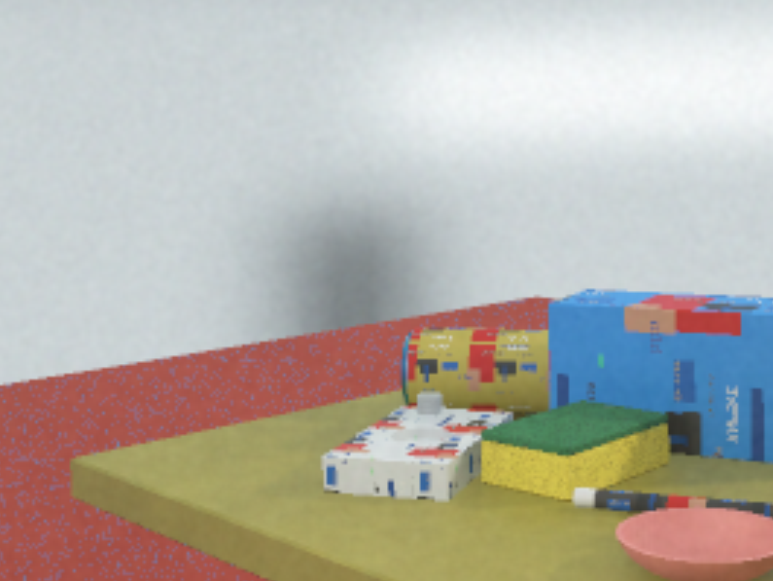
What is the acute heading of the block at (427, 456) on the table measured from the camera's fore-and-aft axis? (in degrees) 21
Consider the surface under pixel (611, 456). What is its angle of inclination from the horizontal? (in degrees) 89
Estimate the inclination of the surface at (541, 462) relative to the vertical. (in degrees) 1
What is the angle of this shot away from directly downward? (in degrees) 82
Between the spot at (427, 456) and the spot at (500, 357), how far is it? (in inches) 7.8
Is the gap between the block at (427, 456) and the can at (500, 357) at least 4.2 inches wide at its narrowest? No
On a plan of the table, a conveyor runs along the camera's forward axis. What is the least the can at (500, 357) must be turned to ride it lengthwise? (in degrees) 76
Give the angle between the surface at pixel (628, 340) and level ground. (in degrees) 90
